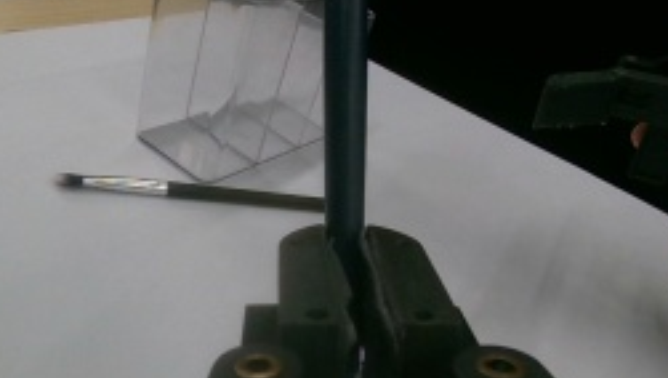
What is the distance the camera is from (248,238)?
0.281 metres

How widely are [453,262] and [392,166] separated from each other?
3.73 inches

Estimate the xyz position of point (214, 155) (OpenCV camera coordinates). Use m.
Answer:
(-0.063, -0.017, 0.301)

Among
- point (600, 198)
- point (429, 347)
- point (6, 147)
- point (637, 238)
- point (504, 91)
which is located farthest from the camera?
point (504, 91)

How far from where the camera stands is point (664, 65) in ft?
0.938

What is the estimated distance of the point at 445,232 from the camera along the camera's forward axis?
34.5 centimetres

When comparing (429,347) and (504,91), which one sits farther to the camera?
(504,91)

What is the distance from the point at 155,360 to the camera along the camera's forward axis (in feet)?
0.666

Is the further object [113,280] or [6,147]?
[6,147]

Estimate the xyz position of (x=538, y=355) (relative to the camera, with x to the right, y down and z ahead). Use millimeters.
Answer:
(98, 80, 278)

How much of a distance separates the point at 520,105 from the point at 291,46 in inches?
22.20

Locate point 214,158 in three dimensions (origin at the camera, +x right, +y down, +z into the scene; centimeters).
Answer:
(-6.3, -1.6, 30.1)

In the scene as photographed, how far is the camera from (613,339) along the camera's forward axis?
31.1 centimetres

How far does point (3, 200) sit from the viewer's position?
9.67 inches

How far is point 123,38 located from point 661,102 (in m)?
0.344

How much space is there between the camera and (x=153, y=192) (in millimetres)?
284

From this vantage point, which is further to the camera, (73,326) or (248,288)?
(248,288)

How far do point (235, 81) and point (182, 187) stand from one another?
0.059 metres

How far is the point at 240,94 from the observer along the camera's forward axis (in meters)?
0.287

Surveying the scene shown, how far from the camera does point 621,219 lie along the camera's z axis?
44.4 centimetres

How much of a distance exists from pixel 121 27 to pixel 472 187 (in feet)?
0.938

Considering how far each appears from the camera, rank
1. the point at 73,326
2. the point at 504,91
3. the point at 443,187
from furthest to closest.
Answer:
the point at 504,91 > the point at 443,187 > the point at 73,326

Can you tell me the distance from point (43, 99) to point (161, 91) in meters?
0.079
